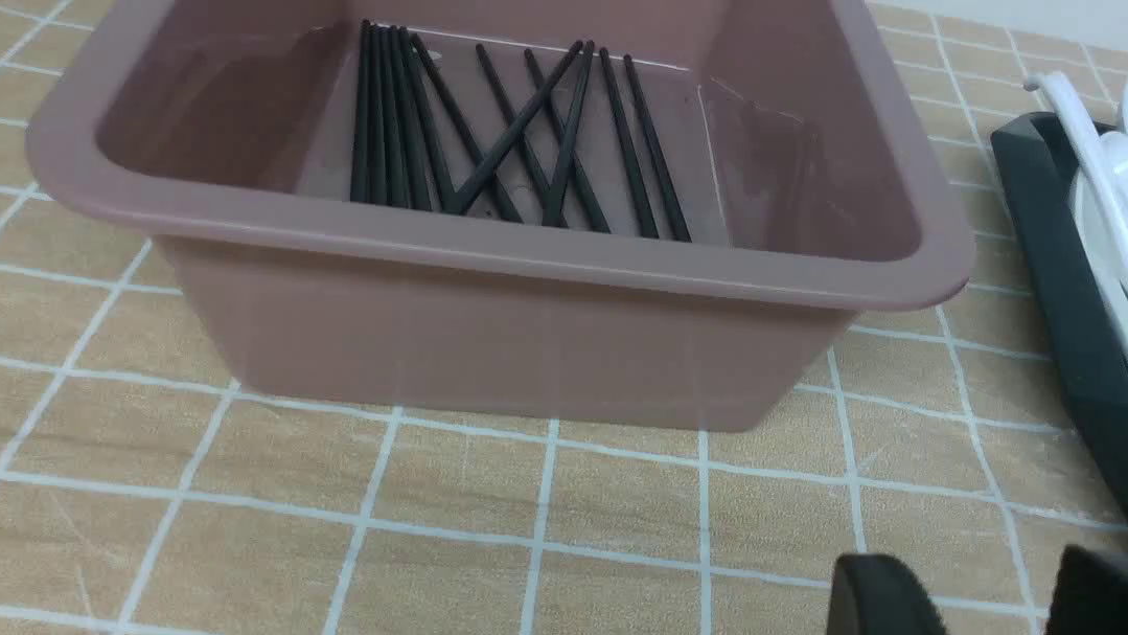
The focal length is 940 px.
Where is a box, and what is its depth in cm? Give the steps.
Pixel: (525, 324)
Edge pixels: (92, 216), (965, 216)
Span in pixels = 965 - 92 = 873 px
Physical span ~ 21.2 cm
Depth = focal length * physical span / span in pixels = 940 * 21.2 / 873 = 22.8 cm
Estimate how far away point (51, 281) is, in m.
0.30
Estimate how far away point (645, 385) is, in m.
0.28
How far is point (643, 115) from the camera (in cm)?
43.7
